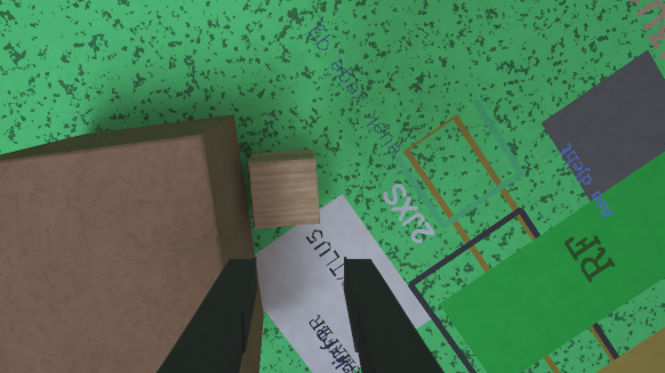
The Euclidean distance from the gripper fingertips to the box near <104, 260> is 0.063 metres.
Centering the claw on the block near <283, 188> means moving it 0.008 metres left and 0.002 metres up.
Lining the jaws up with the surface at <563, 108> requires a translation of 0.144 metres right and 0.035 metres up.
